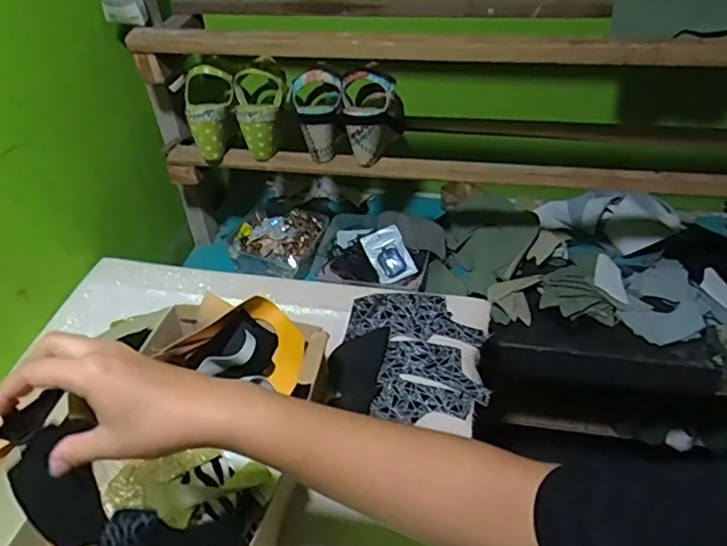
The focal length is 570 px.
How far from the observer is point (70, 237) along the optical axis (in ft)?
2.740

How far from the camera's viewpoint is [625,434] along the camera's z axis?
123.2cm

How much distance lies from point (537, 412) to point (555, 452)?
0.152 metres

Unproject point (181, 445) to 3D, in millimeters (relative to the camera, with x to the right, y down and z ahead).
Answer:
(-108, 102, 339)

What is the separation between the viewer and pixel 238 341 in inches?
24.43

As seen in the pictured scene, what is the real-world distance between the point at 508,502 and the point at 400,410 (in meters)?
0.360

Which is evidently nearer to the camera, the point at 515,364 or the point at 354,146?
the point at 354,146

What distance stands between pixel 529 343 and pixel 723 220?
0.494 metres

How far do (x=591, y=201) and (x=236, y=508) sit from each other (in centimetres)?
85.3

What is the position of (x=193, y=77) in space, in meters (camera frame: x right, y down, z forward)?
(-0.256, -0.295, 0.861)

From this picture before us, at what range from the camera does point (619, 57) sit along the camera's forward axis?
2.304 feet

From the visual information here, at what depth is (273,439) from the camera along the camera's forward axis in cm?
34.5

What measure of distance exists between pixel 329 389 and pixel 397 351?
0.354ft

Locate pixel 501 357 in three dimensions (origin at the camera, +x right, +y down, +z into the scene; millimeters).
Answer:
(228, 139, 946)

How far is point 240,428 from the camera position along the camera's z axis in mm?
341

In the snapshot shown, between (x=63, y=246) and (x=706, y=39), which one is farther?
(x=63, y=246)

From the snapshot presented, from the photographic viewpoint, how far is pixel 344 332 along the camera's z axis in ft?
2.596

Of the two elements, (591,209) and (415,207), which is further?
(415,207)

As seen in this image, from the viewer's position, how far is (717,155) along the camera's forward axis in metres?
0.903

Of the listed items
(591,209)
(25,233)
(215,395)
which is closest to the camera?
(215,395)

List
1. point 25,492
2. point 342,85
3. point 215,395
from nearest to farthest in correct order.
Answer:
1. point 215,395
2. point 25,492
3. point 342,85

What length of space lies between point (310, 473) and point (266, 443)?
1.30 inches

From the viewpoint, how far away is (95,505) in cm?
38.3
